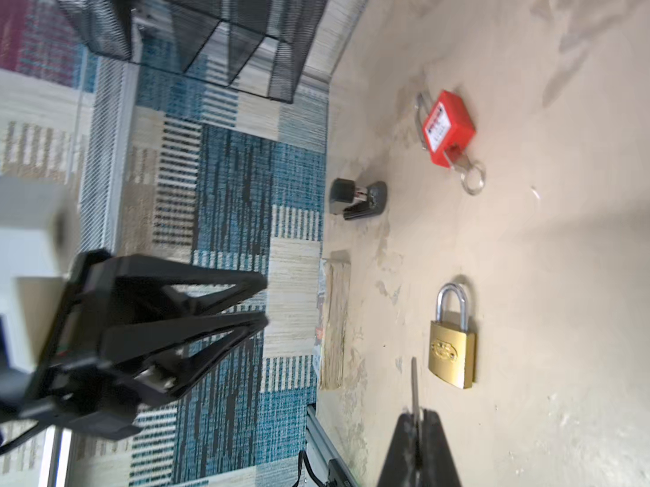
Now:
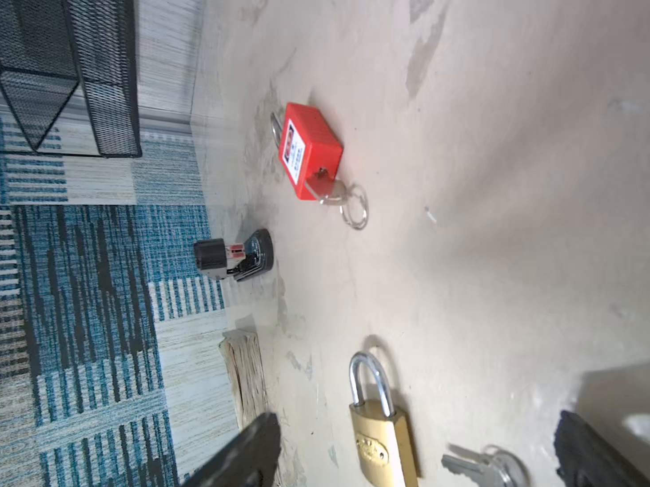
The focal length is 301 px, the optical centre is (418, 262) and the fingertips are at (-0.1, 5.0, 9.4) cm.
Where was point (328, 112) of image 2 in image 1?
[470, 103]
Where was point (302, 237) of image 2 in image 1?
[417, 193]
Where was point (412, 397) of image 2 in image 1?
[482, 324]
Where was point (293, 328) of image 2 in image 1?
[389, 263]
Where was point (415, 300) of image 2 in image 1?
[505, 254]
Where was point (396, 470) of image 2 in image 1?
[460, 368]
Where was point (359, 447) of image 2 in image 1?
[432, 349]
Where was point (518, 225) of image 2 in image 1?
[600, 213]
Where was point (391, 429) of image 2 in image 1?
[464, 338]
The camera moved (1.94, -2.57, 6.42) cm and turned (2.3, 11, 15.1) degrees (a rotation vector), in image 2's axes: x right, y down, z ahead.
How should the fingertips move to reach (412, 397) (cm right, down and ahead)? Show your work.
Match in image 1: (482, 324)
Lens distortion: small
Corrected for the turn = (482, 324) rotated by (-2.3, -11, -15.1) degrees = (439, 324)
Parallax in y = 324 - 397 = -73 px
Pixels from centre = 324 - 262 = 62 px
Depth = (focal length * move down - pixels from centre * move ahead) / parallax = (301 * (-2.57) - 62 * 6.42) / (-73) = (-773.57 - 398.04) / (-73) = -1171.61 / (-73) = 16.0 cm
Right of the camera: about -0.3 cm
Down from the camera: about 6.7 cm
From the fingertips = (right, down, depth) - fingertips = (-0.3, 6.7, 16.0) - (-0.1, 5.0, 9.4) = (-0.2, 1.7, 6.6) cm
If I closed now, would that point be between the fingertips? no
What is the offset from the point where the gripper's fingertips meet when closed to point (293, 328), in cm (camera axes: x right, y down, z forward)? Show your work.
Match in image 1: (389, 263)
Lens distortion: small
Corrected for the turn = (389, 263) rotated by (-2.3, -11, -15.1) degrees = (332, 291)
Parallax in x = 332 - 293 = 39 px
Pixels from centre = 332 - 418 = -86 px
Depth = (focal length * move right - pixels from centre * move ahead) / parallax = (301 * 1.94 - (-86) * 6.42) / 39 = (583.94 - (-552.12)) / 39 = 1136.06 / 39 = 29.1 cm
Right of the camera: about -12.1 cm
Down from the camera: about 6.0 cm
From the fingertips = (right, down, depth) - fingertips = (-12.1, 6.0, 29.1) - (-0.1, 5.0, 9.4) = (-12.0, 1.0, 19.7) cm
If I closed now, would that point be between the fingertips? no
